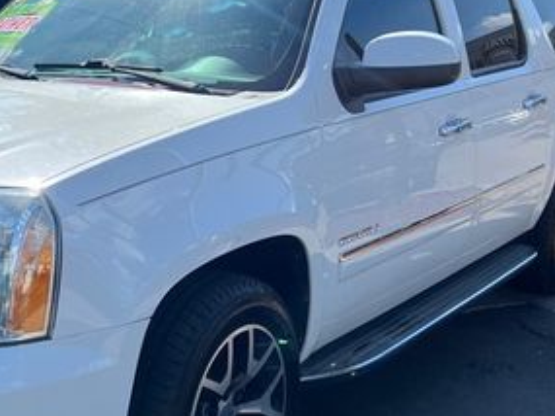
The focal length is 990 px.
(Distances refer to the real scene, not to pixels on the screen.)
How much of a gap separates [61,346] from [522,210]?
3511 millimetres

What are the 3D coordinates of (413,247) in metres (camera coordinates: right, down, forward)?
(0.54, 0.16, 4.11)

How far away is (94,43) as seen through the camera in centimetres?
385

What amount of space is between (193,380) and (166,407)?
123mm

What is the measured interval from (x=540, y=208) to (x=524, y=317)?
2.03ft

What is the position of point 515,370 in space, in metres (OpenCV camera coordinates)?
(1.14, 0.79, 4.96)

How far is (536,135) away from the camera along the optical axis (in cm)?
531

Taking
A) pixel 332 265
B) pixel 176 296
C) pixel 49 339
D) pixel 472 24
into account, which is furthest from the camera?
pixel 472 24

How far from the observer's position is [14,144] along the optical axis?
8.83 ft

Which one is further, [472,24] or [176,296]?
[472,24]

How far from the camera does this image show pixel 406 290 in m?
4.25

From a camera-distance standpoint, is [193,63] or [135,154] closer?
[135,154]

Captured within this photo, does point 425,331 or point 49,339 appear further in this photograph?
point 425,331

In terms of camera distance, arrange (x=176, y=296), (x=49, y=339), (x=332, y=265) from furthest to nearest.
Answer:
(x=332, y=265)
(x=176, y=296)
(x=49, y=339)

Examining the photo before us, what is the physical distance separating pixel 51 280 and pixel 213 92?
1133 mm

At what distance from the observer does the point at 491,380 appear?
190 inches

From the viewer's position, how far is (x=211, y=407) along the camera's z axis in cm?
301

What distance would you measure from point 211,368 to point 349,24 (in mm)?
1470

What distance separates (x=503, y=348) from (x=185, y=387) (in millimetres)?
2884

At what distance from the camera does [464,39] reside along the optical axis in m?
4.56

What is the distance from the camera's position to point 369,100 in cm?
367

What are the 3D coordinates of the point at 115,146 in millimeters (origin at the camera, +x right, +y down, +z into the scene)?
(-440, -167, 2674)

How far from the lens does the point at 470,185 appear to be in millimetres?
4540
